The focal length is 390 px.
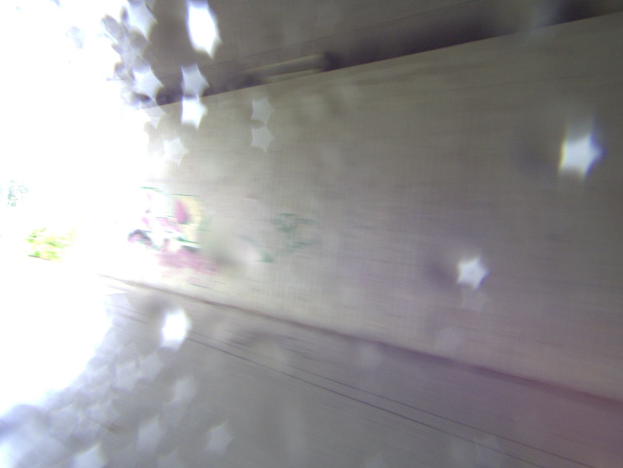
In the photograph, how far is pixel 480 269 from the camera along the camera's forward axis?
539 cm

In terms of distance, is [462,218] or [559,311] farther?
[462,218]

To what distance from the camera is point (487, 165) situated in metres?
5.46

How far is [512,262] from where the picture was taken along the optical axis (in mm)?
5223

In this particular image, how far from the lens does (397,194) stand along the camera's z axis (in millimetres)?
5963

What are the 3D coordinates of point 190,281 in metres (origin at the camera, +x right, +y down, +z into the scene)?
(-2.45, 0.91, 7.73)

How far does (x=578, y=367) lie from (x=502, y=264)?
1396 millimetres

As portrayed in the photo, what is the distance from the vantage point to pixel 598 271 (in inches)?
190

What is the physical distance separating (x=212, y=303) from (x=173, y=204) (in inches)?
89.7

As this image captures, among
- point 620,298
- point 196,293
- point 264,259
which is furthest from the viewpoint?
point 196,293

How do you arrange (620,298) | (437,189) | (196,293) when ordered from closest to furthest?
(620,298) → (437,189) → (196,293)

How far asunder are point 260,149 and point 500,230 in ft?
13.6

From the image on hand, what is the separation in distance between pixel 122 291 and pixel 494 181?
21.8 ft

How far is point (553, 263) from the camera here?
5.03 meters

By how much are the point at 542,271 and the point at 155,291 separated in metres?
6.64

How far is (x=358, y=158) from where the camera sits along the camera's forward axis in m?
6.28

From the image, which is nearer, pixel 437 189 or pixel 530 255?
pixel 530 255

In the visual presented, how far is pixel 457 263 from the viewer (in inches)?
218

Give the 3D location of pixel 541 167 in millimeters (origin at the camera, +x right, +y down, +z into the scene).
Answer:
(2864, -796, 5162)

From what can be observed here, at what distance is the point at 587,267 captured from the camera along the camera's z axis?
487 centimetres

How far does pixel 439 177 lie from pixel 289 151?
2567 mm

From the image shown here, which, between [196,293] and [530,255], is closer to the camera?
[530,255]

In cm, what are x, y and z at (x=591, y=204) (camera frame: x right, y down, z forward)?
(329, -34, 490)
